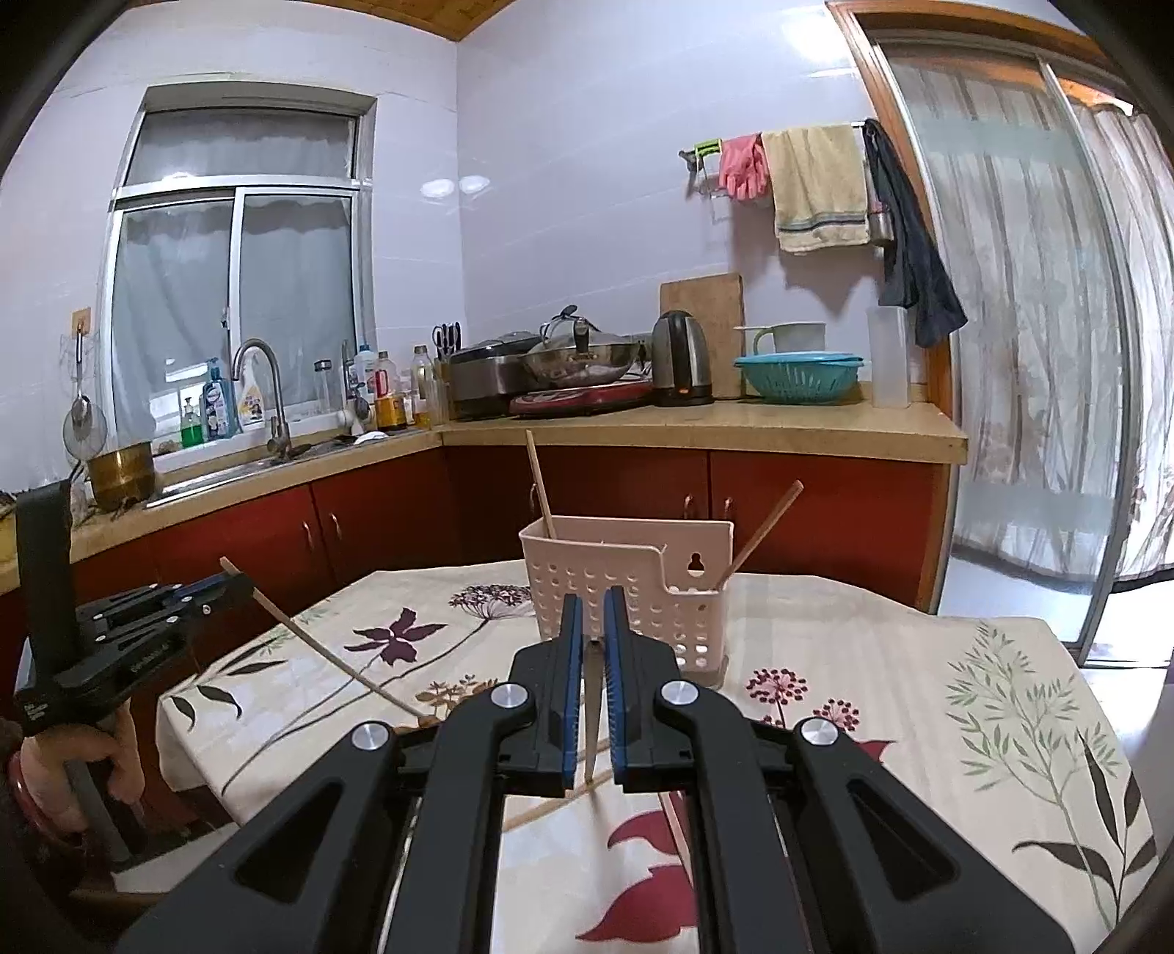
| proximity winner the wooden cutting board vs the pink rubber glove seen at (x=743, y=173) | the pink rubber glove |
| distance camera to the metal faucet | 1096 mm |
